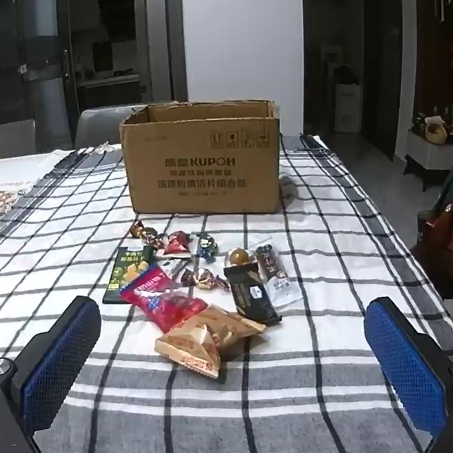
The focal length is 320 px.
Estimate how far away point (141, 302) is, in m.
0.304
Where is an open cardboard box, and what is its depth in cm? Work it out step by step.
Position in the image: (201, 165)
Endpoints: (123, 160), (279, 156)
Apparent size = sqrt((279 - 123)**2 + (160 - 156)**2) = 156 px
Real size ~ 23.1 cm
Depth = focal length * real size / apparent size = 320 * 23.1 / 156 = 47.4 cm
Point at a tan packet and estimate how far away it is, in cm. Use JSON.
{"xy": [207, 335], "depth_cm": 24.3}
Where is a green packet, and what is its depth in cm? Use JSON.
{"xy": [128, 271], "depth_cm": 35.4}
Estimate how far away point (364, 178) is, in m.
2.409
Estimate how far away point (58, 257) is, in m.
0.405
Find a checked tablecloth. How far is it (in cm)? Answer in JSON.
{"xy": [333, 239], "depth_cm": 42.4}
